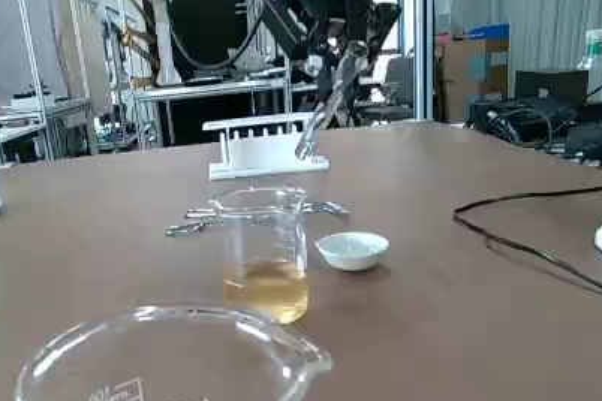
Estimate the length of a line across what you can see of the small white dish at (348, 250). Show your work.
True size: about 5.9 cm
Opposite edges: (321, 252), (385, 252)
Size in the image = 385 - 321 = 64 px
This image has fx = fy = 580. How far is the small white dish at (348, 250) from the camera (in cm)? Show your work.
Depth = focal length * true size / size in the image = 580 * 5.9 / 64 = 53.5 cm
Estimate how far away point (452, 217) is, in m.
0.693
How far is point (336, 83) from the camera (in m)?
0.571
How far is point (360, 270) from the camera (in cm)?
55.5
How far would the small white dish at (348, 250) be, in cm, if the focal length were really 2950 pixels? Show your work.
Depth = focal length * true size / size in the image = 2950 * 5.9 / 64 = 272.0 cm
